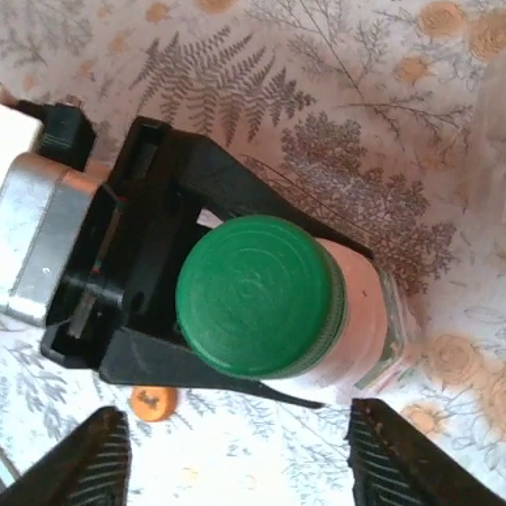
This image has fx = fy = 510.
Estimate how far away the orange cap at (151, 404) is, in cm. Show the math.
Actual span ≈ 3.3 cm
Edge pixels: (129, 403), (176, 406)
Span in the image = √((176 − 129)² + (406 − 403)²) = 47 px
Distance = focal length × actual span ÷ span in the image = 510 × 3.3 ÷ 47 = 35.8 cm
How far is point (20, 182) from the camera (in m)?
0.126
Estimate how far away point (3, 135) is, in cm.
13.6
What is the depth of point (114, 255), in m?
0.189
